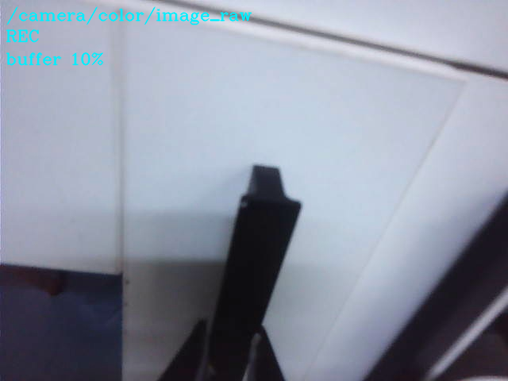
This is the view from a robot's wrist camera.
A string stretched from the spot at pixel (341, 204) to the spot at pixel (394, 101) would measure 3.0 cm.
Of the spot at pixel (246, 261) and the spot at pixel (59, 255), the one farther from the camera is the spot at pixel (59, 255).
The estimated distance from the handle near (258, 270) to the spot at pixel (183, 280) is 3.5 cm.
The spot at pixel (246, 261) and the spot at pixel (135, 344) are 7.0 cm apart.
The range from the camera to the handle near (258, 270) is 8.4 cm.
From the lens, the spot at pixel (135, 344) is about 12.6 cm away.
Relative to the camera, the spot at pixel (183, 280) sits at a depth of 10.9 cm.
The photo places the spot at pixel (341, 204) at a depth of 9.8 cm.
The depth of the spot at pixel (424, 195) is 9.9 cm.
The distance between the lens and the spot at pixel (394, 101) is 8.2 cm.
